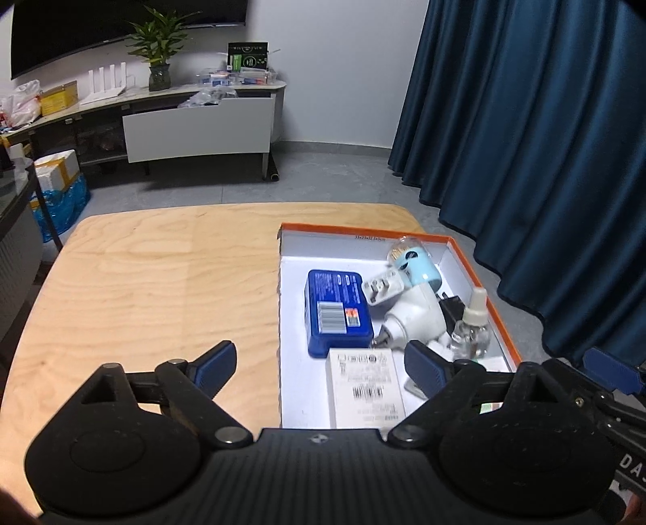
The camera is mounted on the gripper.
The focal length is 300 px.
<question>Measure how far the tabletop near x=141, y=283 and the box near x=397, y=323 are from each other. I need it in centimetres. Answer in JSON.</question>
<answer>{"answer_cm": 29.0}</answer>
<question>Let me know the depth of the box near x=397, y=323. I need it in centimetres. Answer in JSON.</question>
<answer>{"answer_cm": 28.6}</answer>
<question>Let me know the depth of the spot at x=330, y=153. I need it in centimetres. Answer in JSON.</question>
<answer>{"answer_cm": 170.0}</answer>
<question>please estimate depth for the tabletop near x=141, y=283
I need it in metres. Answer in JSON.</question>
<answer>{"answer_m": 0.313}</answer>
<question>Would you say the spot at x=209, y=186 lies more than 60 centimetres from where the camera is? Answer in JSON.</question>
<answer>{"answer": true}</answer>
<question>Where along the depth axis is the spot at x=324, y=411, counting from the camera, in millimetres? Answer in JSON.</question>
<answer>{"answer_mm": 242}</answer>
